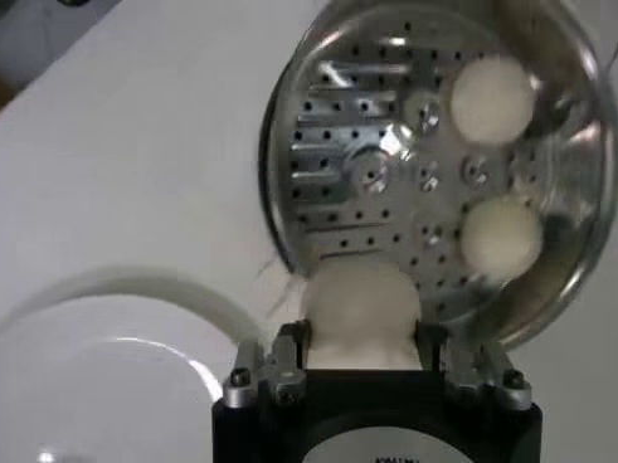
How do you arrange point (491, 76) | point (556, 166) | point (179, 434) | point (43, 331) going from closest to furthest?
point (491, 76) < point (556, 166) < point (43, 331) < point (179, 434)

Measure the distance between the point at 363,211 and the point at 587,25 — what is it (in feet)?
1.617

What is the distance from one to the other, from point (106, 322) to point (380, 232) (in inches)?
11.87

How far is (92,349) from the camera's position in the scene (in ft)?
1.482

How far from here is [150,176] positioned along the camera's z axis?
459 millimetres

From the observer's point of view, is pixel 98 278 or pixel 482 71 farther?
pixel 98 278

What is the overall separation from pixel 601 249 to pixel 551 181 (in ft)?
0.284

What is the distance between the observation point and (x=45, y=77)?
0.433m

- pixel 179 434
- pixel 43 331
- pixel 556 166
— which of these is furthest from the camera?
pixel 179 434

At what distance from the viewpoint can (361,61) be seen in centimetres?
34.4

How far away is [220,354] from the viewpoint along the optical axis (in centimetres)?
46.9

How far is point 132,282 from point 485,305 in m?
0.369

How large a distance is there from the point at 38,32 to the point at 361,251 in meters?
0.875

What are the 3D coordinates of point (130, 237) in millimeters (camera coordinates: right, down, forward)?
(-191, 6, 459)

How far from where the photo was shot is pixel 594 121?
336 mm

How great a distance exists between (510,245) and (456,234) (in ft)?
0.168

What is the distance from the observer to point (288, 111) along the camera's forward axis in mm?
328

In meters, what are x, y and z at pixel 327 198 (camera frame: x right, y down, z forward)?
(0.017, -0.028, 0.349)

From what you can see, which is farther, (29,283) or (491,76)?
(29,283)

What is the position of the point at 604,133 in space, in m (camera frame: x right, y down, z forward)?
(0.253, -0.084, 0.331)

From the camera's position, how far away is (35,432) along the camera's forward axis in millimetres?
450

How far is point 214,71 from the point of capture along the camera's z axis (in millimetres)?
465

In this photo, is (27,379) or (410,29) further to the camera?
(27,379)
